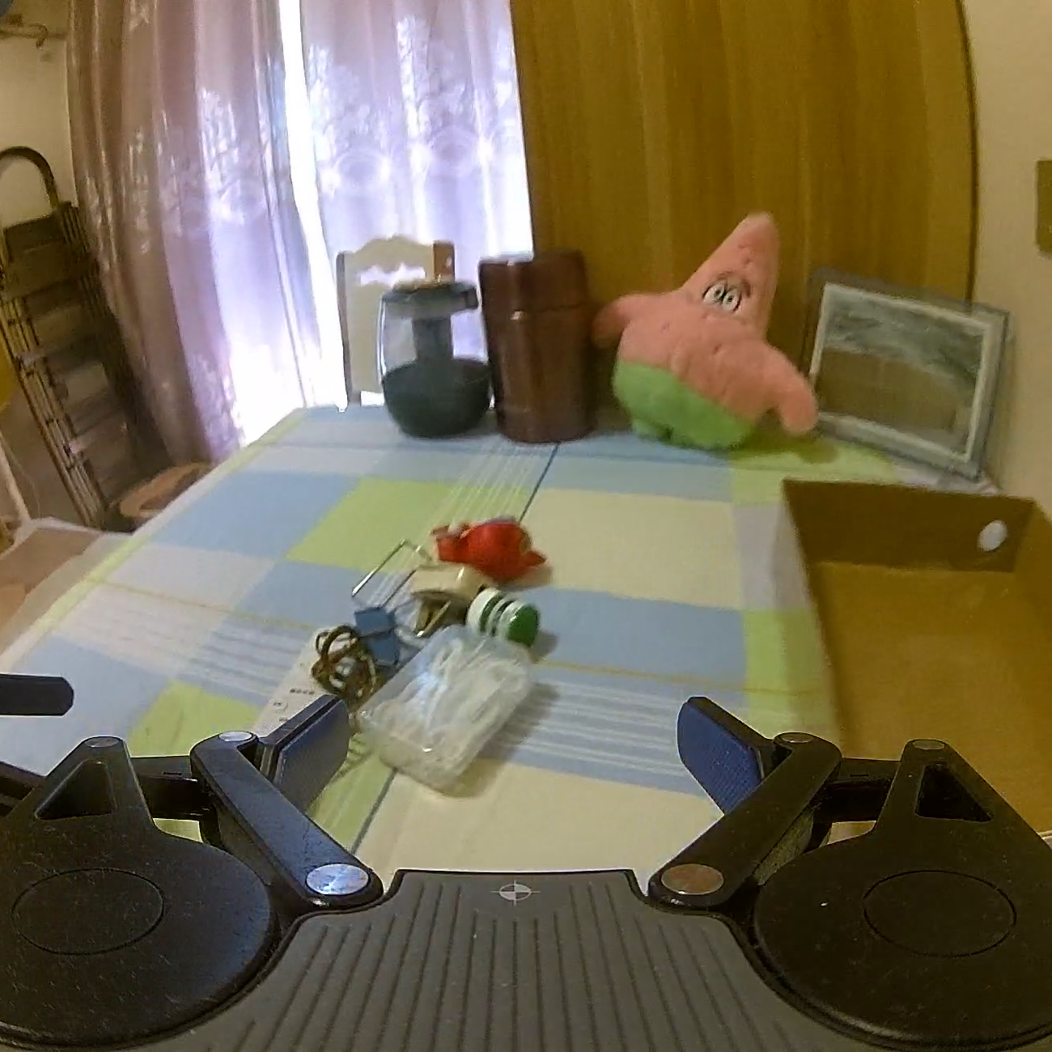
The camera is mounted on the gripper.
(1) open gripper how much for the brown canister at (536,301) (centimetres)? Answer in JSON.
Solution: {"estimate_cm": 10.3}
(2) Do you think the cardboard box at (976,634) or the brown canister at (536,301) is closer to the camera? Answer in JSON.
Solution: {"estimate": "cardboard box"}
